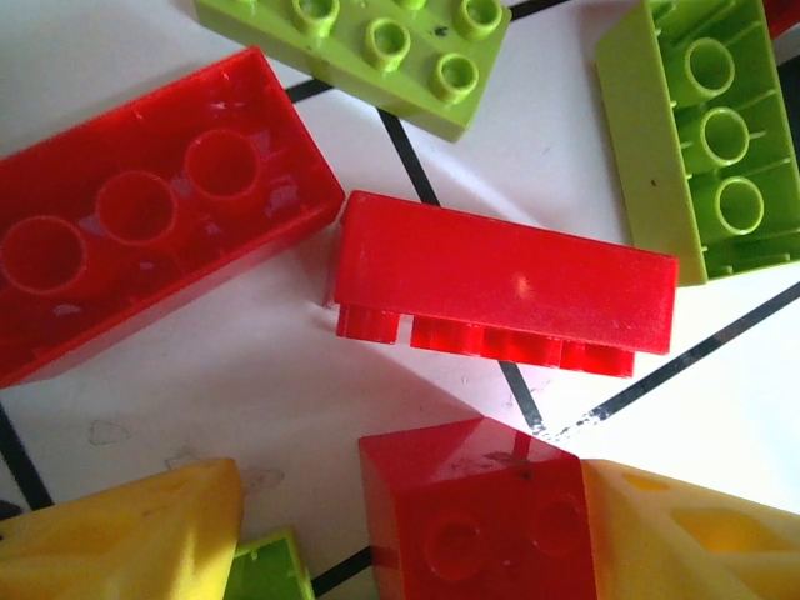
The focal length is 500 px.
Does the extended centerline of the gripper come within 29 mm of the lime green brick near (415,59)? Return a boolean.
False
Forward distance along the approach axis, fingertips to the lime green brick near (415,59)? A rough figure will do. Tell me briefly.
50 mm from the fingertips.
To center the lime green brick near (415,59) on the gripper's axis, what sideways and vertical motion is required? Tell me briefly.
Shift 2 mm to the right and 72 mm up.
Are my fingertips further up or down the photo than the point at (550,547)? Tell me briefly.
In the photo, the fingertips appear further up.
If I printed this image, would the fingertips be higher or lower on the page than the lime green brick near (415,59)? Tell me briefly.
In the image, the fingertips appear lower than the lime green brick near (415,59).
